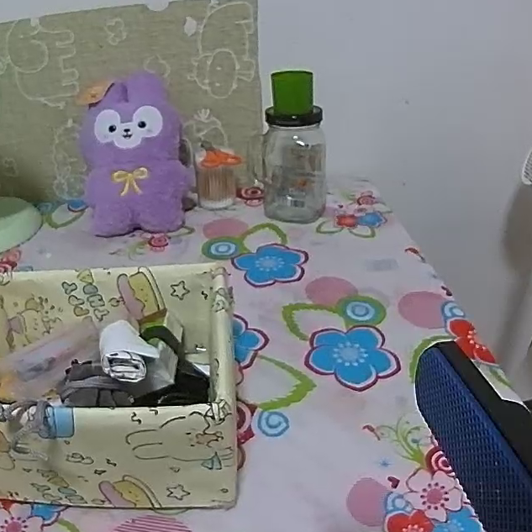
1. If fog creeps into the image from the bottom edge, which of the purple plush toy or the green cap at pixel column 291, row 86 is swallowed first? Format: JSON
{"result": "the purple plush toy"}
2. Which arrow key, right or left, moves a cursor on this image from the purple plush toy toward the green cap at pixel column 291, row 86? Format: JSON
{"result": "right"}
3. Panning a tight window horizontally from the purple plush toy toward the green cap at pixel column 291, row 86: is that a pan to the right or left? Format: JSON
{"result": "right"}
